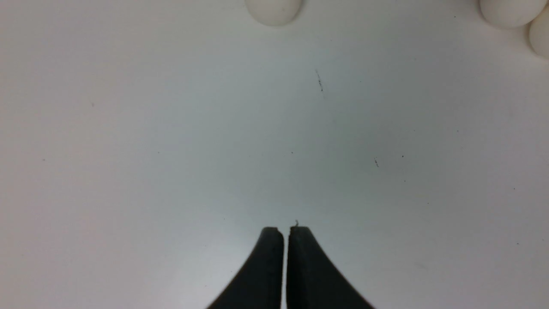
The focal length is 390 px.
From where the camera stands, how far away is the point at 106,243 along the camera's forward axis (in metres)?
0.277

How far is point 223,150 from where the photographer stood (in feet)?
0.923

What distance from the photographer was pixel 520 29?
28.2cm

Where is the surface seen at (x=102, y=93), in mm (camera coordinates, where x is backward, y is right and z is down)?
(-288, -129, -49)

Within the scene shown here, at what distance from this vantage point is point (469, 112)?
277mm

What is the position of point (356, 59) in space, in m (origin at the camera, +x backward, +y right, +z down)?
(-0.284, 0.059, -0.073)

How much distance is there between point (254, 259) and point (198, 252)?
0.632 ft

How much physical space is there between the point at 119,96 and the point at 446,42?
0.798 ft

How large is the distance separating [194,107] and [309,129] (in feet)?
0.283

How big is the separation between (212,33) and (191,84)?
0.136 ft

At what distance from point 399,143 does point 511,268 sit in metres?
0.113

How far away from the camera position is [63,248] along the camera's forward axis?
0.912 feet

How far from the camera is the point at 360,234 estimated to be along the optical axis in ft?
0.892

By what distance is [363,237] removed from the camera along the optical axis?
0.272 meters

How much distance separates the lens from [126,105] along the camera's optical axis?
0.941 feet

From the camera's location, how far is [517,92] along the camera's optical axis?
277mm

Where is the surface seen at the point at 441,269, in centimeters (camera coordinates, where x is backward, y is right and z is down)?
(-26.8, 11.3, 7.6)

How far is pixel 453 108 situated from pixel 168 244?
225 millimetres
